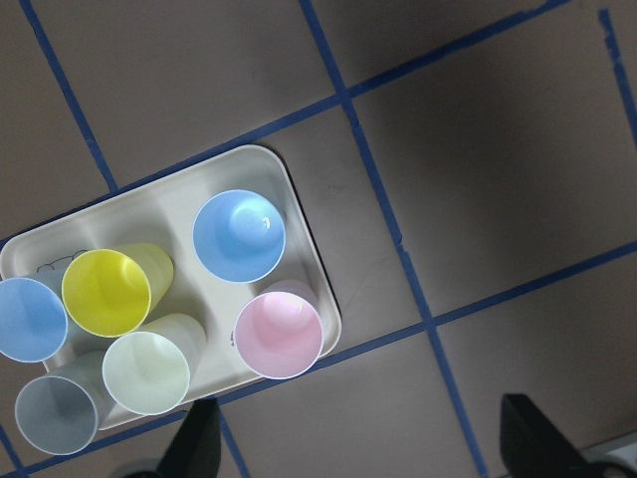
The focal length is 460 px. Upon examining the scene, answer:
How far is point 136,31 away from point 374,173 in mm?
258

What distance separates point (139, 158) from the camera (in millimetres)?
448

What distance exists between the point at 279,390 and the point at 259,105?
11.41 inches

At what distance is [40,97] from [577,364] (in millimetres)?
593

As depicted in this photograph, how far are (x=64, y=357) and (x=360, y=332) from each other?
30.9cm

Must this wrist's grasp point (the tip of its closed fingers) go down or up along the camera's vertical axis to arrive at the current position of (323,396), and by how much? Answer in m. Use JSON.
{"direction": "down", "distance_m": 0.106}

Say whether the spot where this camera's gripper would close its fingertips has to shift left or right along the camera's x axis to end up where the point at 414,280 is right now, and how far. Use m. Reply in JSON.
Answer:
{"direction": "right", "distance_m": 0.081}

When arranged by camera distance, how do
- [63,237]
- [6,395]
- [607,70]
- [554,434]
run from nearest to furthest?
[554,434]
[607,70]
[63,237]
[6,395]

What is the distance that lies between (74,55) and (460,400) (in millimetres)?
511

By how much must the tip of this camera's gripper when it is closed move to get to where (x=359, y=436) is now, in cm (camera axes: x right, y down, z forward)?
(2.9, 15.1, 33.1)

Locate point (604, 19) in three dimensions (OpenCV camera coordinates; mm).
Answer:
(255, -199, 412)

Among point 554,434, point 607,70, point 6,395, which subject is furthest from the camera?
point 6,395

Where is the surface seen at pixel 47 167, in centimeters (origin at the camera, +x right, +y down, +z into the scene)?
(-26.9, -7.2, 45.2)

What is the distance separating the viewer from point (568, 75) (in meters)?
0.422

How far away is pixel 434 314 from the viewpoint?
466 millimetres

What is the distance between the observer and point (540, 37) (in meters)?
0.417

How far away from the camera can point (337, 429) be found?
1.609ft

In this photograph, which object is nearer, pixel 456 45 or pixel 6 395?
pixel 456 45

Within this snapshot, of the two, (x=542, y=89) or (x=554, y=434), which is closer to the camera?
(x=554, y=434)

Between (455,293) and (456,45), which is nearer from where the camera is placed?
(456,45)

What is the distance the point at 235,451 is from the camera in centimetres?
49.7

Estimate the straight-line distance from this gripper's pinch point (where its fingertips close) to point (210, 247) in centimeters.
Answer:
25.2

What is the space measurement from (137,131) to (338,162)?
0.195m

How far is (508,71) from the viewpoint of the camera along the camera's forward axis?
423 millimetres

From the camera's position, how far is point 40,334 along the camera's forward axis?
16.94 inches

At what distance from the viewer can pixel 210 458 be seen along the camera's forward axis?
135 millimetres

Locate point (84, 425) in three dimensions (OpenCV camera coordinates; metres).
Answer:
(-0.225, 0.175, 0.437)
